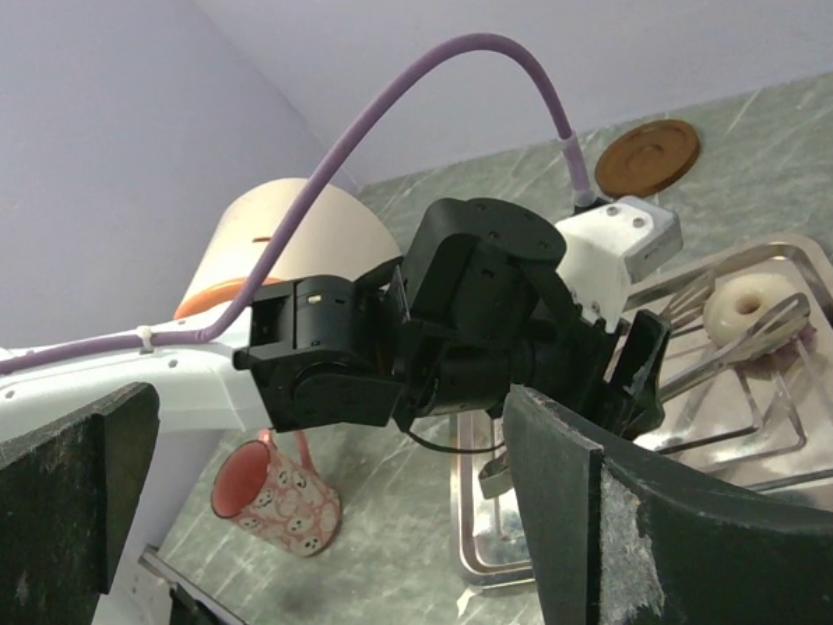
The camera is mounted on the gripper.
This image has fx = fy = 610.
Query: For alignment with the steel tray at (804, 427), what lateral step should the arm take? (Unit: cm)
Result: 32.7 right
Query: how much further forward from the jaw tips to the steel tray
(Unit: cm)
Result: 14.0
